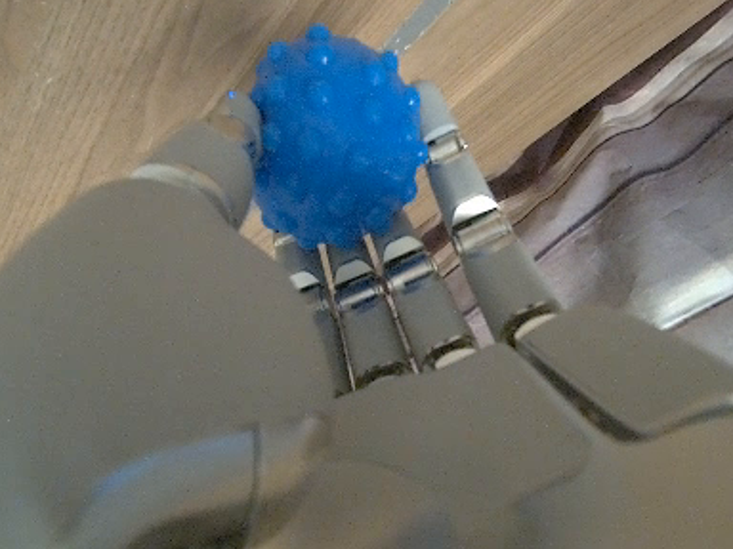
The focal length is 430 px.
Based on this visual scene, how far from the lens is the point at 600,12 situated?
317mm

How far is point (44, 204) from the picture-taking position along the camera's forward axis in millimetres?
251

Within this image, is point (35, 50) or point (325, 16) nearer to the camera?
point (35, 50)

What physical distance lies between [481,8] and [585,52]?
14.3cm

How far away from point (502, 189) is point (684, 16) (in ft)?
0.653

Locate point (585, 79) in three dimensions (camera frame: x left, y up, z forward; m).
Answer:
(-0.198, 0.163, 0.395)

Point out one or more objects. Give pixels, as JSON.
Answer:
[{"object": "ball", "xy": [335, 136]}]

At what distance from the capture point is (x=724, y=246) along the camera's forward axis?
37.6cm

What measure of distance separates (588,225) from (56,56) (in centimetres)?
43.3

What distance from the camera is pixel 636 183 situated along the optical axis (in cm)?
41.2

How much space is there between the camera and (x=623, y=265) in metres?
0.402

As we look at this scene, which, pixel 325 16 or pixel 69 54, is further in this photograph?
pixel 325 16

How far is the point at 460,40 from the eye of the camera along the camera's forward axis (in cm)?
28.0

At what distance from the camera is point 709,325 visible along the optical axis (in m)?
0.364

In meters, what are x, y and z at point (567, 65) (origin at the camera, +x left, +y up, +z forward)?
(-0.167, 0.160, 0.361)

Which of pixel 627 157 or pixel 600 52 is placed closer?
pixel 600 52

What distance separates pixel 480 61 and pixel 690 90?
25.2 cm

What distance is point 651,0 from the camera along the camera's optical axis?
33.2 centimetres
